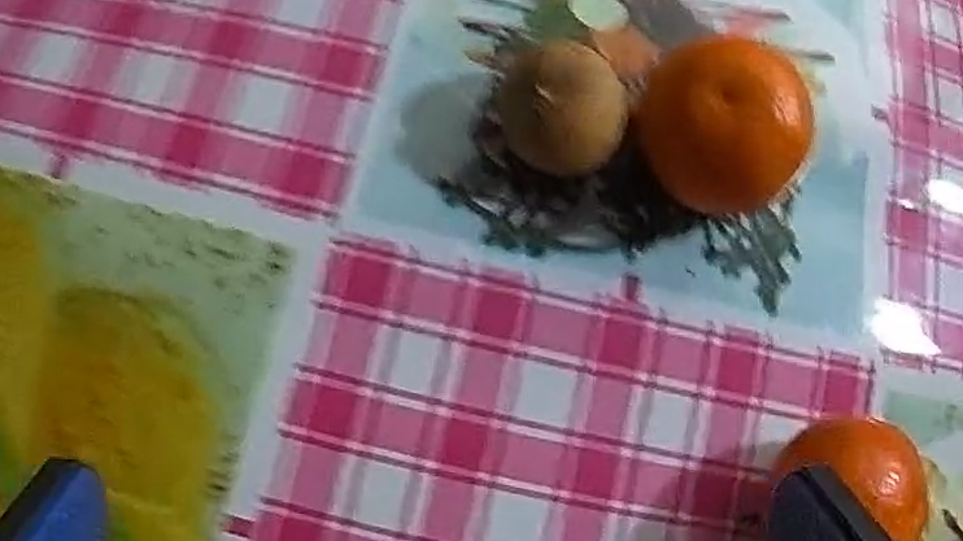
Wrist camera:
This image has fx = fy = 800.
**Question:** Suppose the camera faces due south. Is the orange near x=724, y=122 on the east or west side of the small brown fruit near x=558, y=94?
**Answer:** west

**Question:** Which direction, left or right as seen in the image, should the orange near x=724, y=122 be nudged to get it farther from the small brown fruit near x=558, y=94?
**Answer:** right

